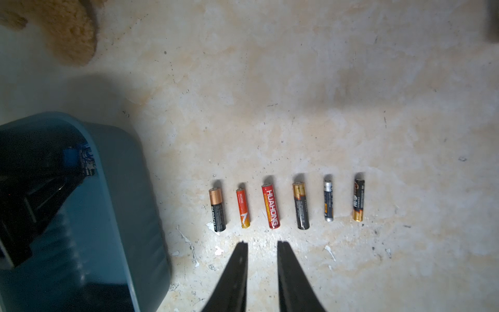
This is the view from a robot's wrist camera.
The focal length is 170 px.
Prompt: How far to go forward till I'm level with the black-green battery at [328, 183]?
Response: around 99 mm

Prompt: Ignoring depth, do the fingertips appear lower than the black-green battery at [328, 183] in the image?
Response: yes

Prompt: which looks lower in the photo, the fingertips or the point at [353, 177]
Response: the fingertips

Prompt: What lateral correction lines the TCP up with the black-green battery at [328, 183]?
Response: 77 mm right

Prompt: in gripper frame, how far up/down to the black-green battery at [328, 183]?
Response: 27 mm down

